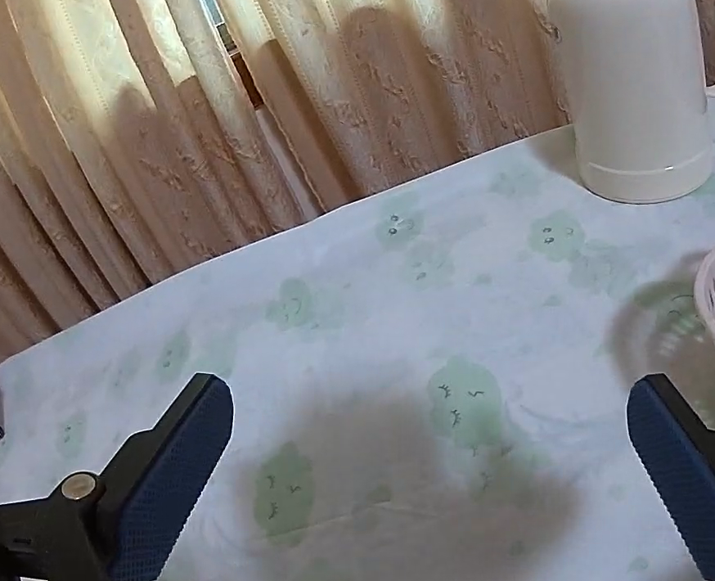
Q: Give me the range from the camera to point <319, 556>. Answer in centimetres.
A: 24.7 centimetres
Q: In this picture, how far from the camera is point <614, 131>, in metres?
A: 0.334 metres
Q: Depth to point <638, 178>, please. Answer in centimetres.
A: 34.3 centimetres
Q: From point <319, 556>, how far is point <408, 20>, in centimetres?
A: 80.9 centimetres
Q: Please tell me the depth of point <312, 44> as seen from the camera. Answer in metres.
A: 0.716 metres
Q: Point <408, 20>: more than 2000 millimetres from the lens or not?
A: nope
